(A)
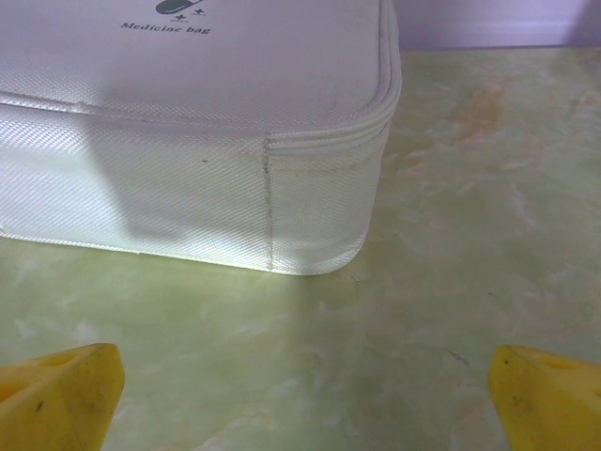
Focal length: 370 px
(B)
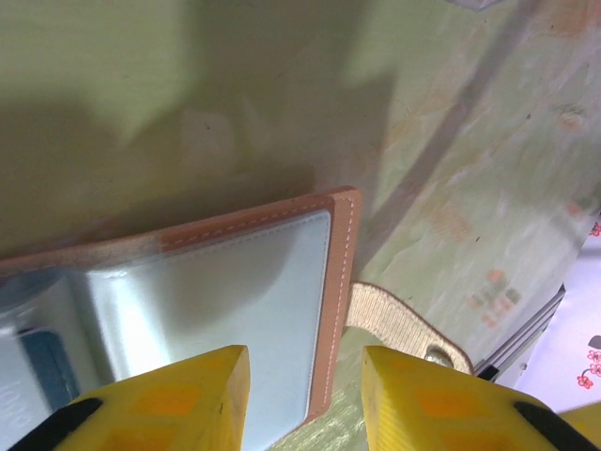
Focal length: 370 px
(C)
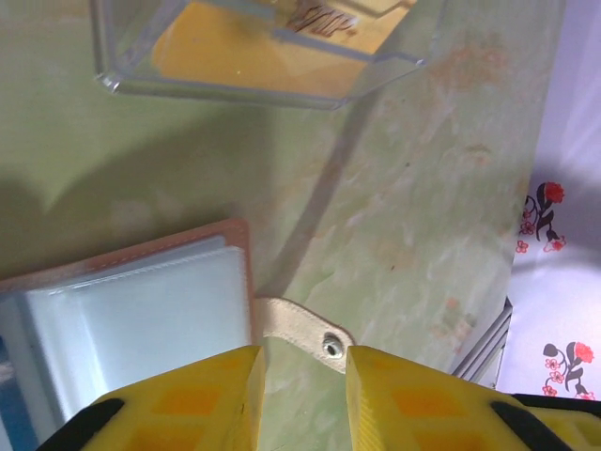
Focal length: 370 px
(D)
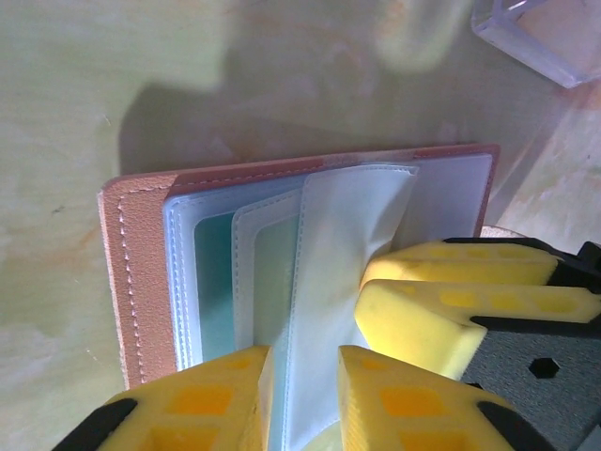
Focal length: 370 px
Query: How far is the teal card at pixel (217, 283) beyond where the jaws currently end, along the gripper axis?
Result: Approximately 0.6 centimetres.
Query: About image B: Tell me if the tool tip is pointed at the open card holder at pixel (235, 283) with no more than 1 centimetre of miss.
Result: no
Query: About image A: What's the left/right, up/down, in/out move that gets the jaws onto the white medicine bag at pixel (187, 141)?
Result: It needs 4.7 centimetres to the left, 3.1 centimetres up and 7.3 centimetres forward.
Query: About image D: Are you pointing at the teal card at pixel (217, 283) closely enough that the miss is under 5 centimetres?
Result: yes
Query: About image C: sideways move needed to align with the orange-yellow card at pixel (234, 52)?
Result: 2.3 centimetres to the left, roughly.
